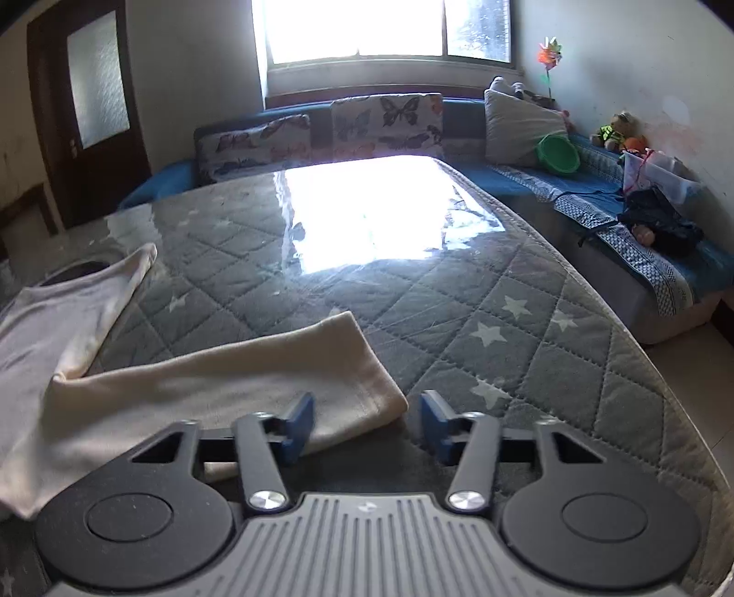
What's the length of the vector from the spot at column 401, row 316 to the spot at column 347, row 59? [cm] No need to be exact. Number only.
261
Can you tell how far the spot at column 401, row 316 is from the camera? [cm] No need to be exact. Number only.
23
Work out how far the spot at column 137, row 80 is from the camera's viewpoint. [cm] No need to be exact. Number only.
129
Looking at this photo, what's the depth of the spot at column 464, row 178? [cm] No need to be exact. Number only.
47
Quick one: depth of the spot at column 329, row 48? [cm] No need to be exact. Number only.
199
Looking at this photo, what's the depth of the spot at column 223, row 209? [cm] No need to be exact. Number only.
44
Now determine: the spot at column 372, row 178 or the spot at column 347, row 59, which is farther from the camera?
spot at column 347, row 59
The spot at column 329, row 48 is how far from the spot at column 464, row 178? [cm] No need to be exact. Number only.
242
